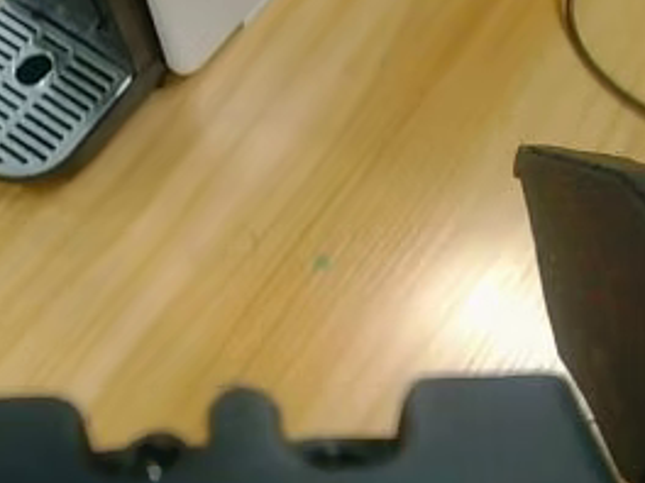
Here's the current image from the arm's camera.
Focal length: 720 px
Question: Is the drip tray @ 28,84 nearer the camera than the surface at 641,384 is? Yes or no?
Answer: No.

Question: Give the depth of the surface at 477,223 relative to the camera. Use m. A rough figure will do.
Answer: 0.33 m.

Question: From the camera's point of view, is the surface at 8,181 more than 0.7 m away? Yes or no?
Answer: No.

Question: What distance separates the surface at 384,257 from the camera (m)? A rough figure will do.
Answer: 0.33 m.

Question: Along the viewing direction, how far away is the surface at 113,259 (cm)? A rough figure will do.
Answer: 32 cm.

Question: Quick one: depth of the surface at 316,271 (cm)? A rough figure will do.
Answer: 32 cm.

